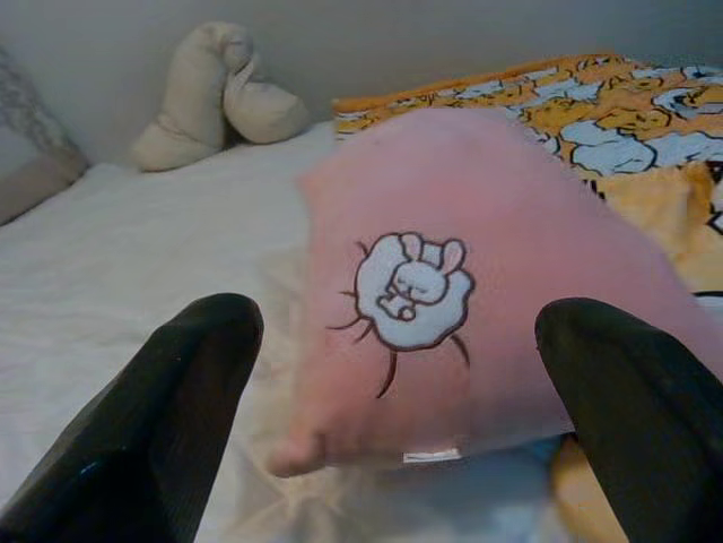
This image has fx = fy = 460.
(1) Please estimate how far pixel 471,226 lies from the soft pink square pillow at 475,284. Answer in a sentence.
Solution: I get 1.7 in.
(2) Estimate how far from the lens the soft pink square pillow at 475,284 is. Tell me briefly.
Solution: Estimated at 9.7 in.
(3) Judging from the image, how far is pixel 124,231 from pixel 597,467? Tell me briefly.
Solution: Straight line: 35.2 in.
(4) Say which is more distant from the camera: pixel 471,226 or pixel 616,180. Answer in a sentence.
Solution: I'd go with pixel 616,180.
(5) Give me the range from the camera to pixel 321,247. Tell me briefly.
Solution: Close to 12.5 in.
(6) What's the camera depth reading for pixel 314,361? Answer in a sentence.
Solution: Its depth is about 9.6 in.
(7) Quick one: how much further out is pixel 349,324 than pixel 597,467? Answer in a sentence.
Solution: The gap is 6.6 in.
(8) Tell me how far into the scene pixel 124,231 sits, measured from the camera. Answer in a sentence.
Solution: The camera is 32.7 in from pixel 124,231.
